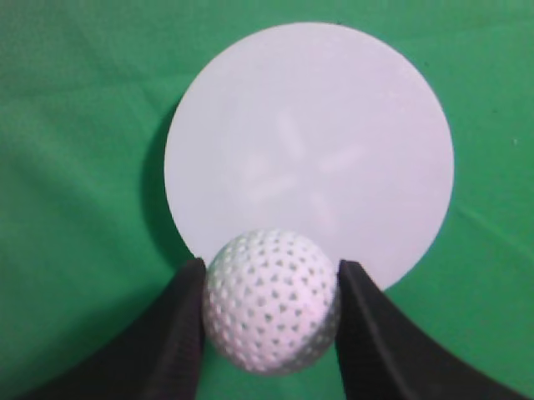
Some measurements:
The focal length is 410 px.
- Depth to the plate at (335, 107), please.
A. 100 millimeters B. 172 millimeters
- B. 172 millimeters
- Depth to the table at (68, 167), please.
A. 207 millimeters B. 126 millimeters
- A. 207 millimeters
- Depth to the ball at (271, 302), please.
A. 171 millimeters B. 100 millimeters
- B. 100 millimeters
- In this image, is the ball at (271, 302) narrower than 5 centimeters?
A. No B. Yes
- B. Yes
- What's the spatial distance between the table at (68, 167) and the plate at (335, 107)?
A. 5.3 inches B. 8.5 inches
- A. 5.3 inches
